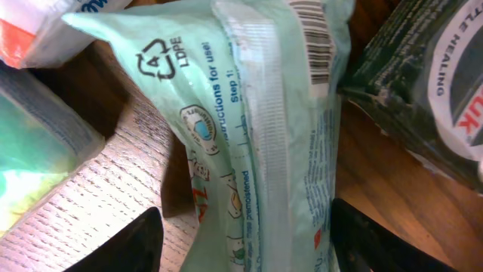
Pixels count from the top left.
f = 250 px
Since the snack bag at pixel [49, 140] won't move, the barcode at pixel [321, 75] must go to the left in the image to meet it.
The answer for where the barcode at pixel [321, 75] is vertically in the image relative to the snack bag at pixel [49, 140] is up.
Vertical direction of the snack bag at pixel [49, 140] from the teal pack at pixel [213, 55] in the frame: down
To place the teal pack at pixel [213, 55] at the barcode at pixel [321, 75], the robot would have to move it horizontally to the right in the image.
